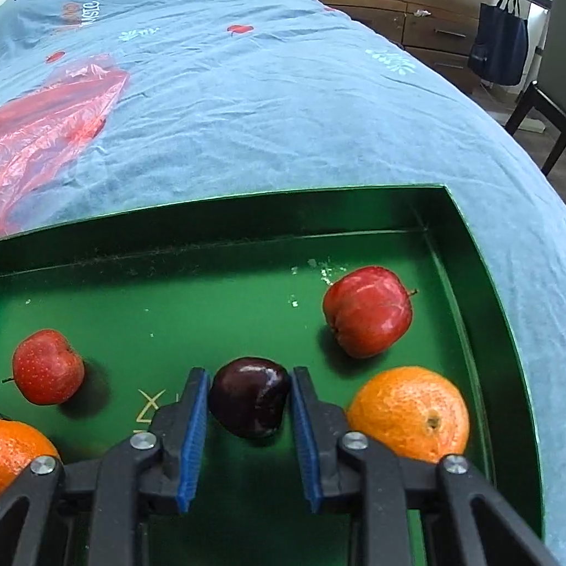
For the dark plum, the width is 26 millimetres.
